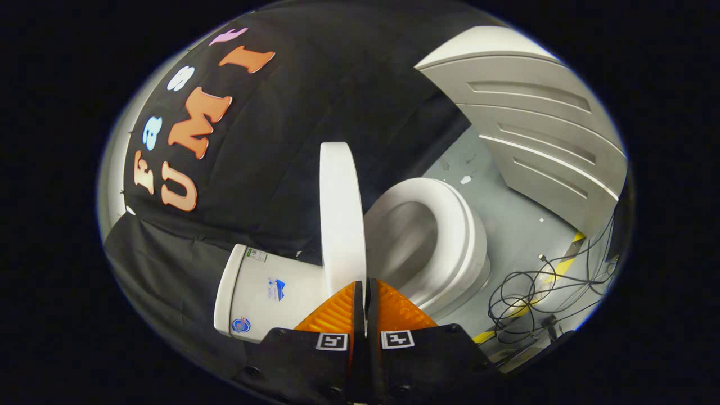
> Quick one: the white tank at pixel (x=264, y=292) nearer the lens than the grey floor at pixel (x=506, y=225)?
yes
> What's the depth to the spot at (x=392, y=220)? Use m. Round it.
around 0.49 m
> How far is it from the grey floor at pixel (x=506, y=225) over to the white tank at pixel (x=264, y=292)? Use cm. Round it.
around 84 cm
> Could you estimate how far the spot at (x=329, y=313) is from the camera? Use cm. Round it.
around 9 cm
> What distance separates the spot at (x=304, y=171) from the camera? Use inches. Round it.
around 37 in
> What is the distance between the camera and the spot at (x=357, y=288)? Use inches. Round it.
around 5 in
